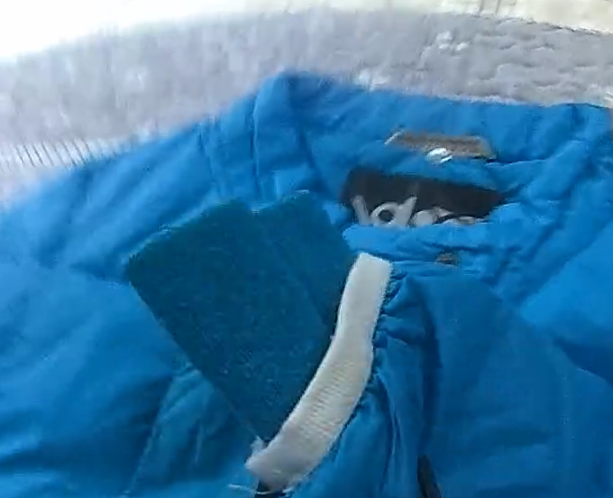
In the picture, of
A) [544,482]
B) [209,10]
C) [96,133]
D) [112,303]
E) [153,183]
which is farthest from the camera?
[209,10]

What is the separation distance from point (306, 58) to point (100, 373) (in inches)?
8.86

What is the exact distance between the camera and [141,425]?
169 mm

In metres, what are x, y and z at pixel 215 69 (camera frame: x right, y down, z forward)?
(-0.058, -0.115, 0.338)

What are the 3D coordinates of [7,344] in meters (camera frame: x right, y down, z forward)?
(-0.120, 0.034, 0.198)

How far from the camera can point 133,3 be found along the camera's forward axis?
45.5 centimetres

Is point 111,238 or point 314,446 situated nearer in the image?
point 314,446

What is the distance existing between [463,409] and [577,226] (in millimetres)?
101

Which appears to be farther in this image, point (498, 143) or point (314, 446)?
point (498, 143)

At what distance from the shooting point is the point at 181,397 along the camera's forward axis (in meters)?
0.171

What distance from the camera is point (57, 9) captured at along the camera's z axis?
20.05 inches

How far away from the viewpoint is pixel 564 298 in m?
0.174

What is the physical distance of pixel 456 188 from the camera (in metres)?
0.219

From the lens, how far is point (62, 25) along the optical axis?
0.468 m

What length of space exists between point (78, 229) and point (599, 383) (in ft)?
0.734

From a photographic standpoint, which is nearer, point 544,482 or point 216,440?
point 544,482

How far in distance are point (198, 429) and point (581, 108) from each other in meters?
0.210

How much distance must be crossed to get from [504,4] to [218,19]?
0.203 m

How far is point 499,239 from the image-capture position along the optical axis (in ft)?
0.641

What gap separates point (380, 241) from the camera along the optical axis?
0.207 metres

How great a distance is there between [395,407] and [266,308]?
1.30 inches

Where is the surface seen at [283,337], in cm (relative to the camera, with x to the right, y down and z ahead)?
(-0.5, 1.8, 11.3)

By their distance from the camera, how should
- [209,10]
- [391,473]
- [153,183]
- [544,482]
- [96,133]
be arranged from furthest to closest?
[209,10], [96,133], [153,183], [544,482], [391,473]
